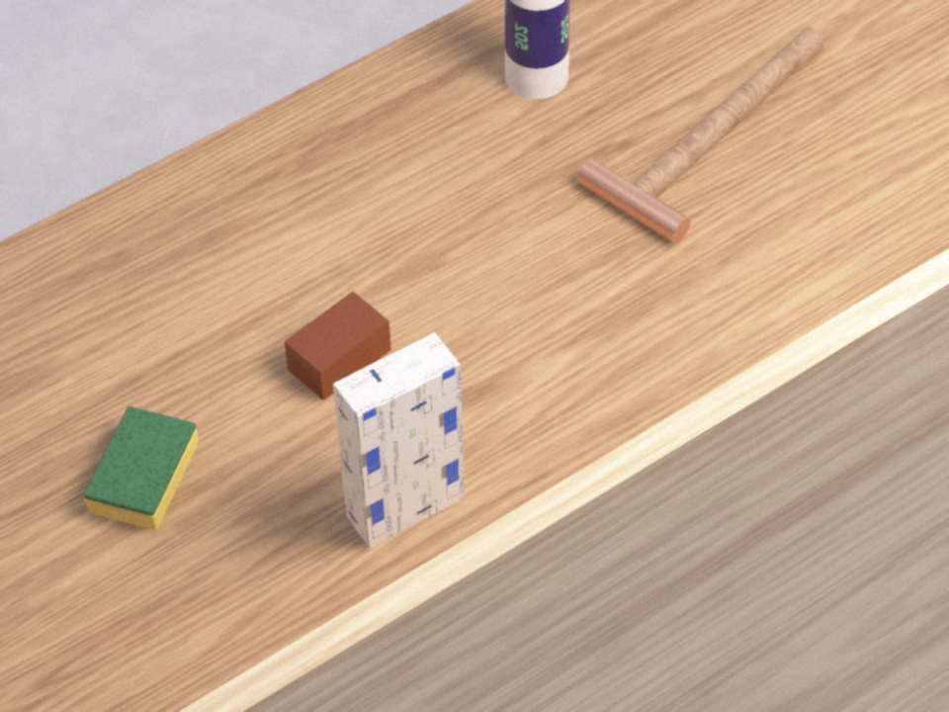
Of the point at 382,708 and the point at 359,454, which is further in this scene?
the point at 359,454

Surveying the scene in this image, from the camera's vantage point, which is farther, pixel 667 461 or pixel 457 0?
pixel 457 0

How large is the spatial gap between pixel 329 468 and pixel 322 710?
68.4cm

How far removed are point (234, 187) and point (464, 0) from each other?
4.854 ft

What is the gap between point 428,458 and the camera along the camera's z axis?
192.6 centimetres

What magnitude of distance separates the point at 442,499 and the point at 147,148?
62.67 inches

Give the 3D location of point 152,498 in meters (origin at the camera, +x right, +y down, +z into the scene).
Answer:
(-0.262, 0.116, 1.972)

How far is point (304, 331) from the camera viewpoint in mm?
2059

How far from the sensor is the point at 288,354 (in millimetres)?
2063

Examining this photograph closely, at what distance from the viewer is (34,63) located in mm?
3563

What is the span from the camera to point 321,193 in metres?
2.21

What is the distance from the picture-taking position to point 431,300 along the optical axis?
6.989ft

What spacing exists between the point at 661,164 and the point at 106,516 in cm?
59.5

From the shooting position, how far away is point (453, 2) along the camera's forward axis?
362.8 centimetres

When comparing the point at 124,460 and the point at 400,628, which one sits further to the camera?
the point at 124,460

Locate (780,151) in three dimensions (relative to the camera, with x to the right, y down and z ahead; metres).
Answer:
(0.282, -0.188, 2.232)

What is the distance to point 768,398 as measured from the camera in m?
1.42
